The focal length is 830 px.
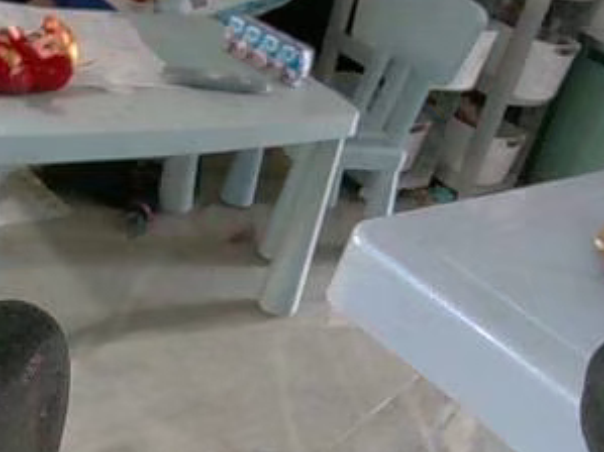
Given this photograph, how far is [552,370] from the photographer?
1.120 ft

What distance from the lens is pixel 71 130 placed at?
1074 mm

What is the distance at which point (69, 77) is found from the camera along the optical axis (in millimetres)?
1153

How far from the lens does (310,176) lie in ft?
4.878

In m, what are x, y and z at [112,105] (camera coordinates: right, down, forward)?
(-0.274, -0.171, 1.178)

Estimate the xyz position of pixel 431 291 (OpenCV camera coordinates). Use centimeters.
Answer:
(5.8, 3.0, 37.6)

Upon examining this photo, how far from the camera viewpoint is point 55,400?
0.092 m

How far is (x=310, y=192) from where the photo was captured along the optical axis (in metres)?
1.501

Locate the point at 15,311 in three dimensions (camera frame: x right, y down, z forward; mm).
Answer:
(-34, 10, 94)

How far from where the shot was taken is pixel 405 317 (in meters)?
0.384

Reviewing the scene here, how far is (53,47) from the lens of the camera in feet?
3.679

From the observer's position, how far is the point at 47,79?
1.122 metres
